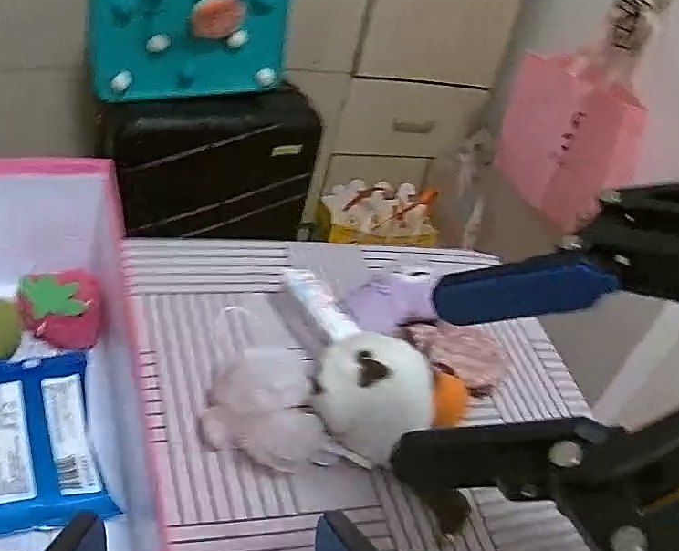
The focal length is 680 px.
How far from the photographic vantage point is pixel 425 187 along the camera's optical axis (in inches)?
62.04

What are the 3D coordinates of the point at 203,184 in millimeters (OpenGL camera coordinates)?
(-214, 148, -1078)

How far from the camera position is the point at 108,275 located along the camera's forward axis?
405mm

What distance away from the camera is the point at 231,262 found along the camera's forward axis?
1.832 ft

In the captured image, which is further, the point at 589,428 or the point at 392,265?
the point at 392,265

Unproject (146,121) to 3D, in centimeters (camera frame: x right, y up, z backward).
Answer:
(-28.1, 23.6, -97.9)

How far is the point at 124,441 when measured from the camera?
33.9 centimetres

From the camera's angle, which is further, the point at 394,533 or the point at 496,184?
the point at 496,184

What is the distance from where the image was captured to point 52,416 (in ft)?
1.22

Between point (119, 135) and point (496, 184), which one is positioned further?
point (496, 184)

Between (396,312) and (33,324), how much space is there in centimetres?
26.1

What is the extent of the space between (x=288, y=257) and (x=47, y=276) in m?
0.22

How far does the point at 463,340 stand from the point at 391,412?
0.377ft

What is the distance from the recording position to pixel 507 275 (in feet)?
0.68

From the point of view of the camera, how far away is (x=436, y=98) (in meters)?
1.44

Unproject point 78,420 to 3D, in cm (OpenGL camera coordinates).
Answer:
(-15.3, -8.4, -37.5)

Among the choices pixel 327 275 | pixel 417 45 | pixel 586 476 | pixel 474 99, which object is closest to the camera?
pixel 586 476

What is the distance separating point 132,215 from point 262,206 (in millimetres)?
221

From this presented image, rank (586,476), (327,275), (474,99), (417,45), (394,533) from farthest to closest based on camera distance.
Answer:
(474,99) → (417,45) → (327,275) → (394,533) → (586,476)

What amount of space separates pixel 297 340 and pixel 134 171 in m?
0.61

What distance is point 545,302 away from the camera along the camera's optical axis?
0.675 ft

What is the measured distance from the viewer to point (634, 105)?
3.365 feet

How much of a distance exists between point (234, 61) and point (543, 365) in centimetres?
68.9
